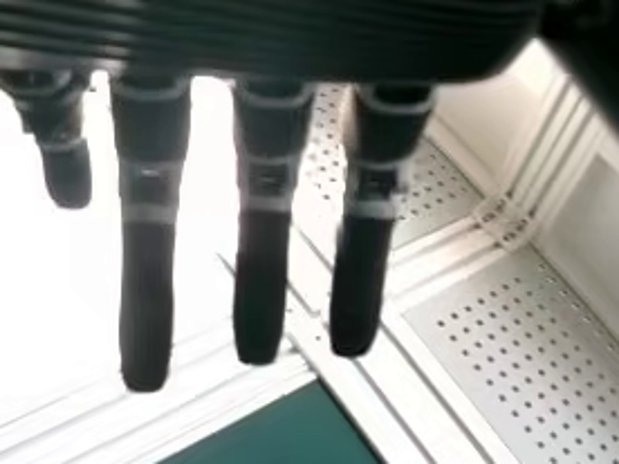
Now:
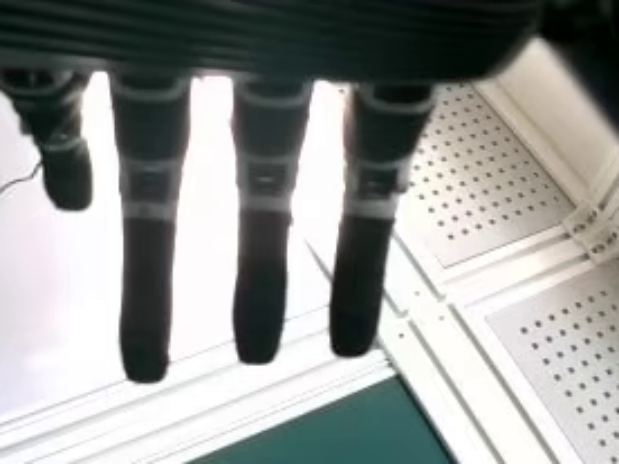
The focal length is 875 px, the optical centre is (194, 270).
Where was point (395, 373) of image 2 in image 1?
[316, 377]
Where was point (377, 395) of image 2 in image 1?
[300, 401]
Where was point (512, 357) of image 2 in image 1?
[432, 352]
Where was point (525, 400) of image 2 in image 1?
[448, 393]
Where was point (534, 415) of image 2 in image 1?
[458, 408]
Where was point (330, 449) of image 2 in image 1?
[256, 459]
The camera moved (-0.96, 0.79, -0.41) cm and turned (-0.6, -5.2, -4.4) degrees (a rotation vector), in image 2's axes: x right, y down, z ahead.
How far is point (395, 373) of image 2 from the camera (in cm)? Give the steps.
Match in image 1: (316, 377)
Lens distortion: small
Without the rotation = (316, 377) rotated by (0.6, 5.2, 4.4) degrees = (390, 382)
Shift in y = 382 - 373 = 9 px, too small to triangulate
Depth by eye ≈ 88.3 cm
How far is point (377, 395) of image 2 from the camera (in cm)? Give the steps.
Match in image 1: (300, 401)
Lens distortion: small
Without the rotation = (300, 401) rotated by (0.6, 5.2, 4.4) degrees = (371, 404)
Shift in y = 404 - 395 = 9 px, too small to triangulate
Depth by eye ≈ 86.4 cm
